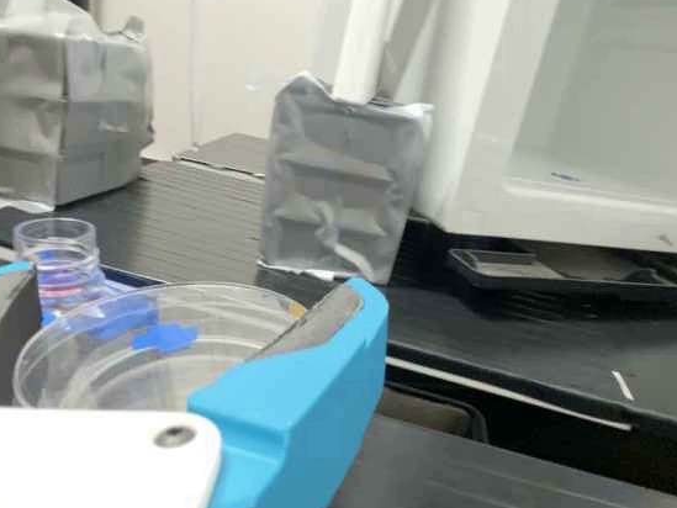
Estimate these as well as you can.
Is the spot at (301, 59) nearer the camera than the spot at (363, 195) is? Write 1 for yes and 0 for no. 0
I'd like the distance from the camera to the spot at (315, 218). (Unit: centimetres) 34.2
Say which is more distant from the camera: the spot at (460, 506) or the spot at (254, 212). spot at (254, 212)
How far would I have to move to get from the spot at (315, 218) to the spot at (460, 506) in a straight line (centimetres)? 19.8
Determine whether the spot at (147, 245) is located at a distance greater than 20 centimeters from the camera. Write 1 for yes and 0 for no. 1
